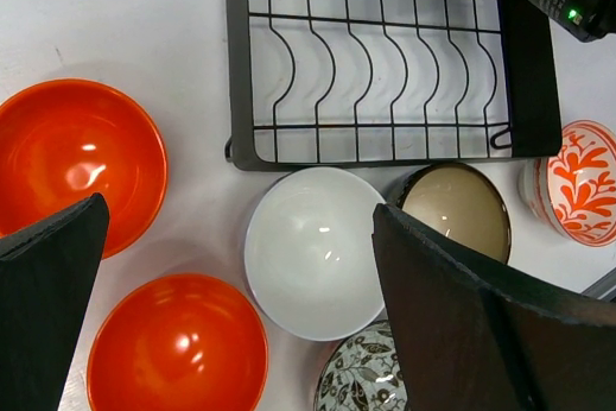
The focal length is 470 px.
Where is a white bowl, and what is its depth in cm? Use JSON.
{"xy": [316, 251], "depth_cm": 38.3}
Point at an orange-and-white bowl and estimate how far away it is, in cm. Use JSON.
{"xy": [589, 178], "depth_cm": 46.1}
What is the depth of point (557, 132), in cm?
40.0
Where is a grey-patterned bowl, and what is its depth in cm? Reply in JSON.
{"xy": [360, 396], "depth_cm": 37.6}
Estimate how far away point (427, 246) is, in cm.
10.4
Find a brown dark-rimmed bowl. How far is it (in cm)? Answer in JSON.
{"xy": [458, 210], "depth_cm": 40.4}
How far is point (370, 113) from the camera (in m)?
0.397
